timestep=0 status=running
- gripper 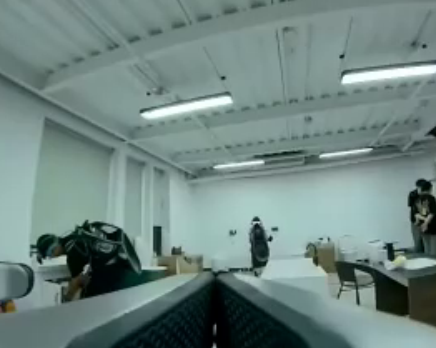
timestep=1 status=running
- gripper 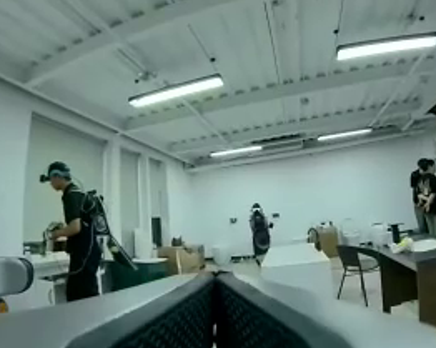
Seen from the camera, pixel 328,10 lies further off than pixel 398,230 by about 0.5 meters.
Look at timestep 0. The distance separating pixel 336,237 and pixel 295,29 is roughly 4.2 meters.
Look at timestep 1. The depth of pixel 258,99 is 3.5 meters.
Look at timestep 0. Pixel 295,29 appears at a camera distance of 2.1 meters.
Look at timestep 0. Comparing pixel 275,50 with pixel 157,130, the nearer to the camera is pixel 275,50.
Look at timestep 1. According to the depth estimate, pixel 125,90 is 3.2 meters from the camera.
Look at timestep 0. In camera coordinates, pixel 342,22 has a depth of 2.0 meters.
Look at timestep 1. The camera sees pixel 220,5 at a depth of 1.7 meters.
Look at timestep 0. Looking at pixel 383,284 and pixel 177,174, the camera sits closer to pixel 383,284.
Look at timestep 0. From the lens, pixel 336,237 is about 4.9 meters away.
